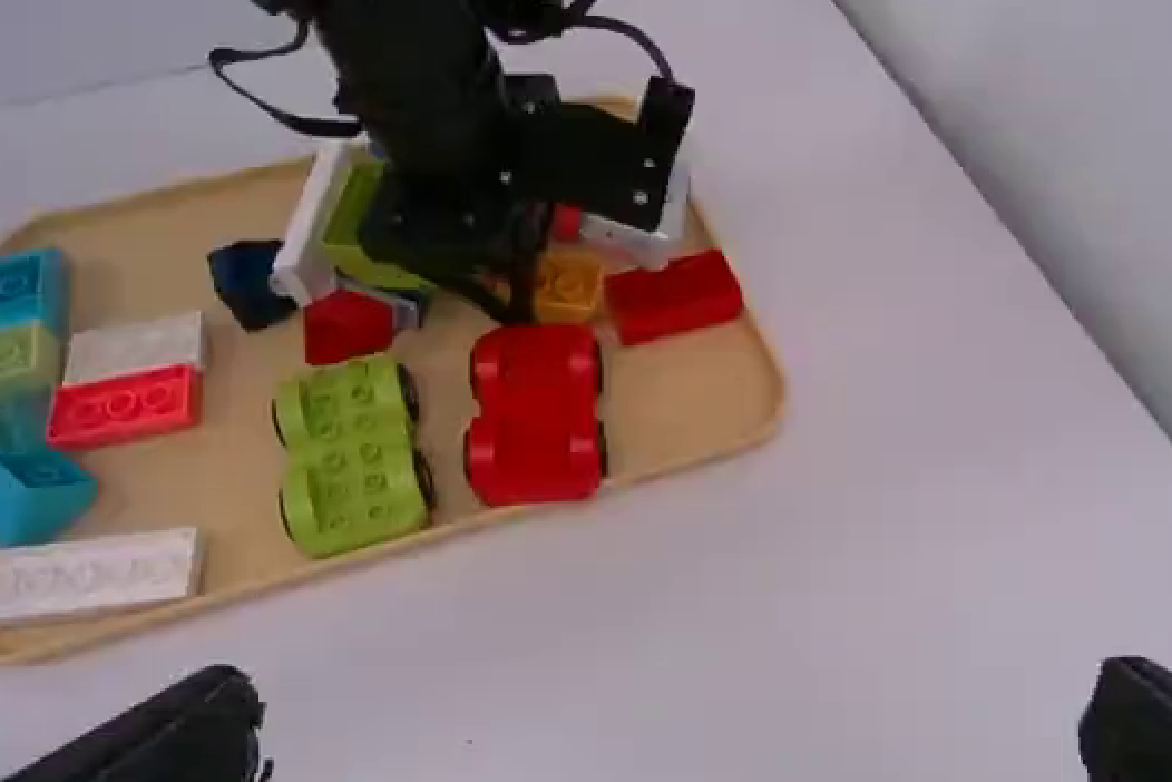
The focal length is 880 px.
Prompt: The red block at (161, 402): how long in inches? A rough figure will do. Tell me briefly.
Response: 3 inches or so.

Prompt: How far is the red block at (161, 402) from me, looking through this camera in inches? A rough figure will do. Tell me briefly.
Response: The camera is 16 inches from the red block at (161, 402).

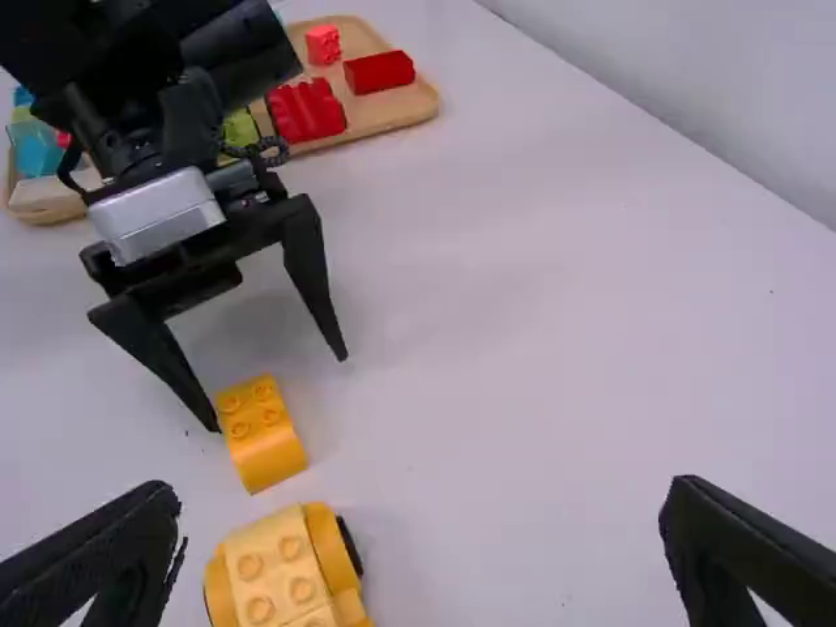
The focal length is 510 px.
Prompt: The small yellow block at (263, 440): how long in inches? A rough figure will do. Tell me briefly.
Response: 2 inches or so.

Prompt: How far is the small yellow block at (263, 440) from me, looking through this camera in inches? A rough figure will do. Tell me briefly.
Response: The camera is 10 inches from the small yellow block at (263, 440).

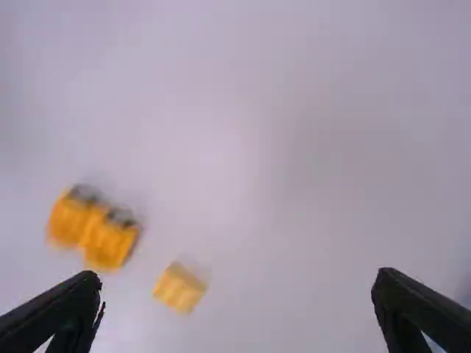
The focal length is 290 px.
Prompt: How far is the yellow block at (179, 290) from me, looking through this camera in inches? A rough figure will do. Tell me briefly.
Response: The camera is 13 inches from the yellow block at (179, 290).

